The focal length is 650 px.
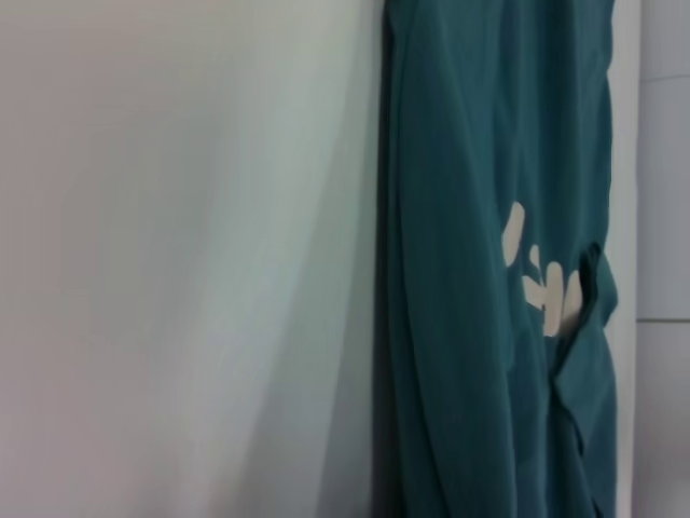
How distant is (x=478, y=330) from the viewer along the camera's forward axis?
0.720ft

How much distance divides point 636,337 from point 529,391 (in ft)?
2.22

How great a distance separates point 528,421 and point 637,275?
0.71 metres

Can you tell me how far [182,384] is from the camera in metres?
0.14

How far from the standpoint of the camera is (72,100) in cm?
11.6

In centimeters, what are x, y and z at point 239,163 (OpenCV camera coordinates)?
(-2.3, -2.4, 15.6)

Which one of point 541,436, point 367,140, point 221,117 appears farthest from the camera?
point 541,436

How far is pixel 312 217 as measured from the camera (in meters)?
0.18

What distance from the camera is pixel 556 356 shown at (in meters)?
0.43

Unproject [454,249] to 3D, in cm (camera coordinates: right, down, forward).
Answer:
(3.9, -0.5, 21.8)

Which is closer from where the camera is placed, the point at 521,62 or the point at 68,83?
the point at 68,83

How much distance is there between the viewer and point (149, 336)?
5.14 inches

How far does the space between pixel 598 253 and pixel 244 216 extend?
16.50 inches

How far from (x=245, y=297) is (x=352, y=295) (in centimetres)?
5.3

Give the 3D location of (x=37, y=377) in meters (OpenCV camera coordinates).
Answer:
(-0.049, 0.019, 0.109)

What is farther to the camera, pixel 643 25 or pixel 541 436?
pixel 643 25

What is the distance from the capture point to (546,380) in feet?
1.33

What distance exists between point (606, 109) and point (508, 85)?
0.34 meters

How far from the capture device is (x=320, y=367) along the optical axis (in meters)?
0.18

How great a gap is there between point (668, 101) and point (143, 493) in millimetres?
1082

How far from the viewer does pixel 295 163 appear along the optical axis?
0.18 m

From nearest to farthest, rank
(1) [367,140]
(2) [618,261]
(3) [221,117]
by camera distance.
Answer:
1. (3) [221,117]
2. (1) [367,140]
3. (2) [618,261]

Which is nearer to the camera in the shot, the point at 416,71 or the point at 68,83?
the point at 68,83
